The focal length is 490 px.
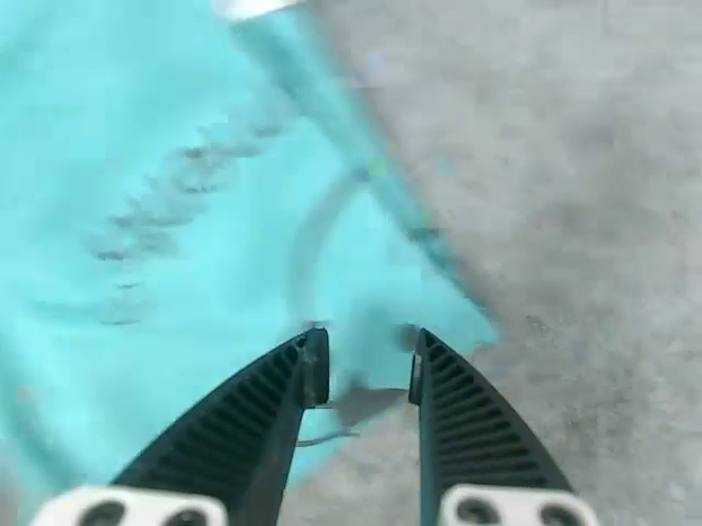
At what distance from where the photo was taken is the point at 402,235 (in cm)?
17.5

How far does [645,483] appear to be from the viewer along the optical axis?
8.17 inches

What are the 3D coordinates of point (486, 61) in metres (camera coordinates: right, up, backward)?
(0.043, 0.069, -0.169)

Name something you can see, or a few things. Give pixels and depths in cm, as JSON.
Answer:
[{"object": "table", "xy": [570, 197], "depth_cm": 18.3}, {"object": "teal shirt", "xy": [165, 219], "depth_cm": 16.2}]

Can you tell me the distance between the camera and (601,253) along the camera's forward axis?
0.618 ft

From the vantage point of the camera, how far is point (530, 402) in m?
0.194

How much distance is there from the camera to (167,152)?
0.158 metres

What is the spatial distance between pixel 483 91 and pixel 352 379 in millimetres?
112

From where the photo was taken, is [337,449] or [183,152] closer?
[183,152]

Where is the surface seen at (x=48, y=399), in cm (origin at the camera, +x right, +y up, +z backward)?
(-10.5, -4.6, -16.6)

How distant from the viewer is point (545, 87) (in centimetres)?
17.4

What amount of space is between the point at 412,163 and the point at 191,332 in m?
0.096

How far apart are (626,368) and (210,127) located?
0.180 metres

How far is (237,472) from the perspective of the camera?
84 mm

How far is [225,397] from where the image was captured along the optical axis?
0.101 meters

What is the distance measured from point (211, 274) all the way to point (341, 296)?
0.045 metres
